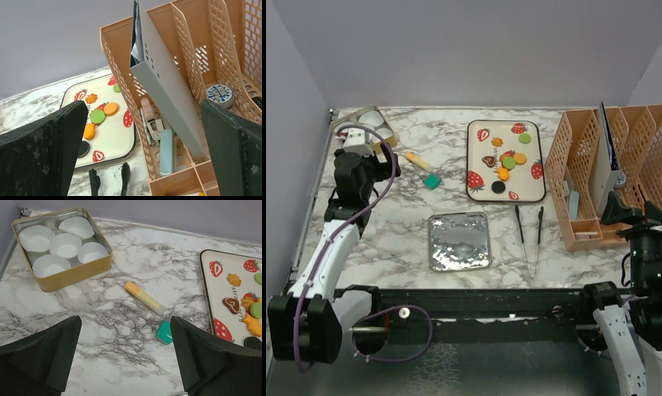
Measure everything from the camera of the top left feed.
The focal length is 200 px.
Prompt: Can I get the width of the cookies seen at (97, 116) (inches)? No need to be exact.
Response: 2 in

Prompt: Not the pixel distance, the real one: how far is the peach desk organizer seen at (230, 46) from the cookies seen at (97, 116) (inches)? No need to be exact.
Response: 16 in

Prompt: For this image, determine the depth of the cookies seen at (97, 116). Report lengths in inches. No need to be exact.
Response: 24 in

